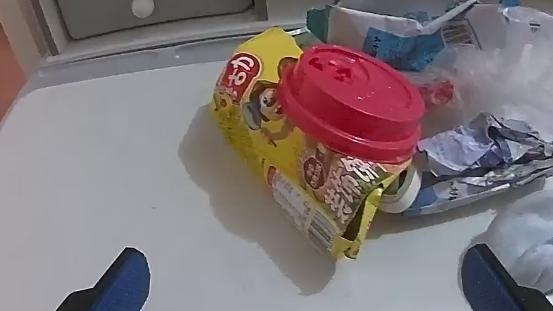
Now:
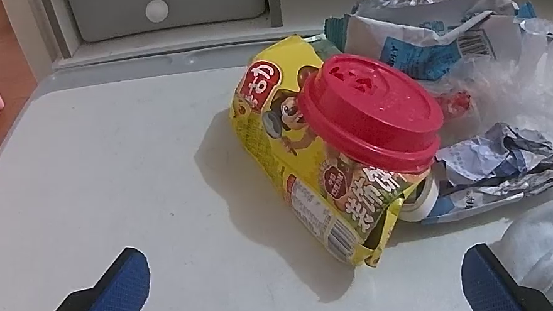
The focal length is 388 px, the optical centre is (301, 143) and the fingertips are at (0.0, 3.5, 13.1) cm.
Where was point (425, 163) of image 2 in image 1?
[405, 153]
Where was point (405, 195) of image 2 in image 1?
[384, 185]
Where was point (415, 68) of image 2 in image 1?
[398, 58]
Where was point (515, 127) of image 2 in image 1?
[500, 117]
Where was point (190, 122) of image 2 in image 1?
[174, 117]
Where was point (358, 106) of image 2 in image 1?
[337, 96]
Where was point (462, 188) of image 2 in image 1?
[446, 179]
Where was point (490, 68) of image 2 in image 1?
[474, 57]
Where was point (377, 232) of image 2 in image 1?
[355, 223]
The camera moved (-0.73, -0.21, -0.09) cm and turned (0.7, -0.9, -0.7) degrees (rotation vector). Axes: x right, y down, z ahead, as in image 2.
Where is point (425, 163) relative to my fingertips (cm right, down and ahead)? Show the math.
Same point in image 1: (405, 153)
Lens distortion: too large to triangulate
Estimated depth ≈ 19.2 cm
Right of the camera ≈ 6.4 cm
Down from the camera ≈ 1.0 cm
From the fingertips = (right, down, depth) − fingertips = (6.4, 1.0, 19.2) − (0.0, 3.5, 13.1) = (6.4, -2.5, 6.1) cm
Is that point where the fingertips would close? no
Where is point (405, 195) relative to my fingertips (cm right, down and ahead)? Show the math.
Same point in image 1: (384, 185)
Lens distortion: too large to triangulate
Estimated depth ≈ 17.7 cm
Right of the camera ≈ 4.9 cm
Down from the camera ≈ 2.4 cm
From the fingertips = (right, down, depth) − fingertips = (4.9, 2.4, 17.7) − (0.0, 3.5, 13.1) = (4.9, -1.1, 4.6) cm
Is that point where the fingertips would close? no
